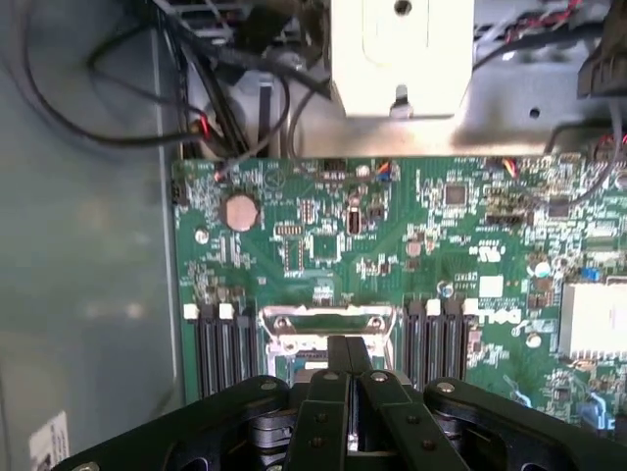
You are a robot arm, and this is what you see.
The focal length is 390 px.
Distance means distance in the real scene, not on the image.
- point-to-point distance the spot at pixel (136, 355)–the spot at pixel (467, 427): 0.156 m
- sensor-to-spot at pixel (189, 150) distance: 0.231 m
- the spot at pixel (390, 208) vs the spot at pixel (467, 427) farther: the spot at pixel (390, 208)
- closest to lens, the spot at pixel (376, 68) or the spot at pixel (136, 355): the spot at pixel (376, 68)
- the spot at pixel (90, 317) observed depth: 0.151 m
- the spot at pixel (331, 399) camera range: 0.095 m
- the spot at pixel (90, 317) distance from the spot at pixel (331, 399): 0.108 m
